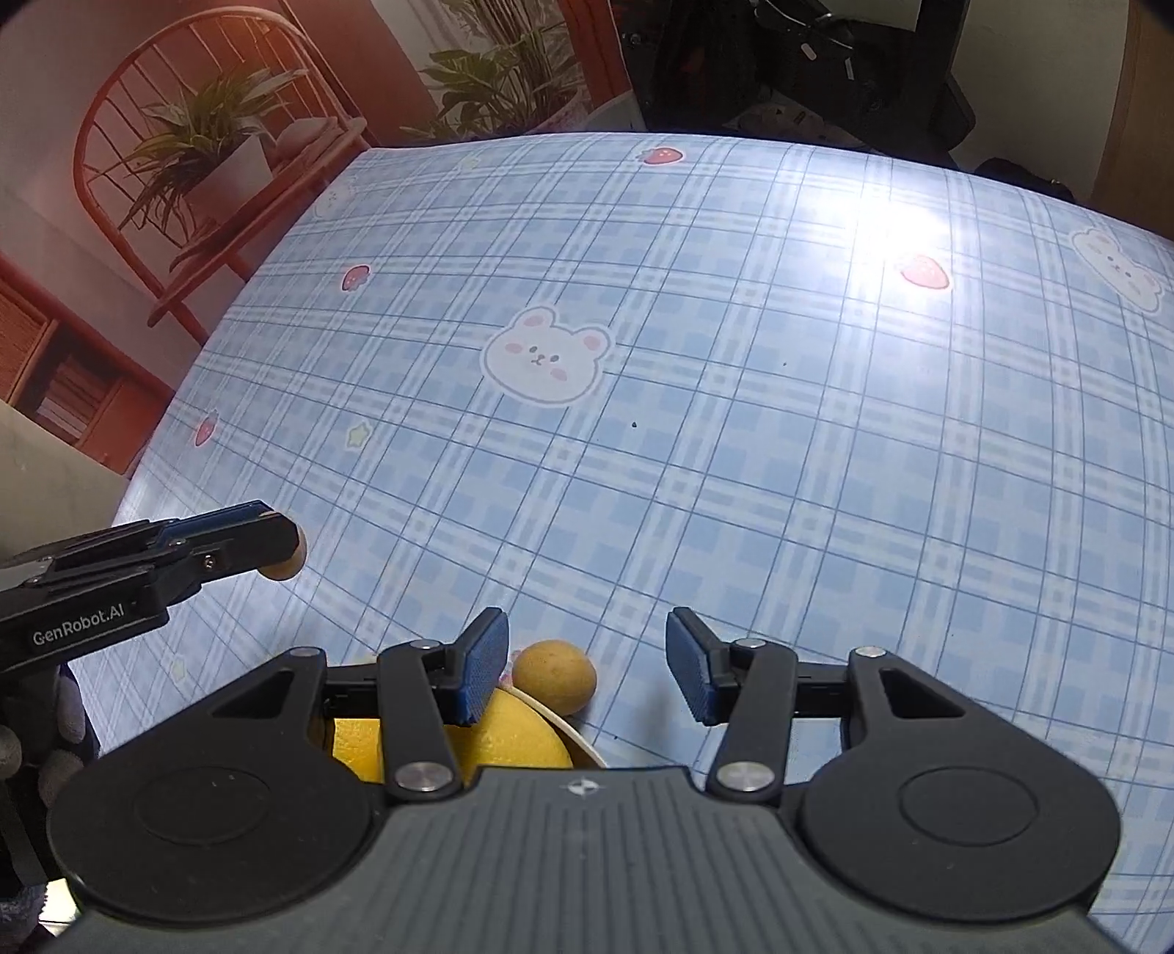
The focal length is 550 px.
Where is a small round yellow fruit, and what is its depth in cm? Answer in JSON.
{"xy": [552, 671], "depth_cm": 17.7}
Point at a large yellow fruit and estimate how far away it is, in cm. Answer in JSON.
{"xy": [511, 733], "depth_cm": 14.3}
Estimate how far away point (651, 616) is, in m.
0.192
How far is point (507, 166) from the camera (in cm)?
35.8
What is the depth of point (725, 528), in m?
0.197
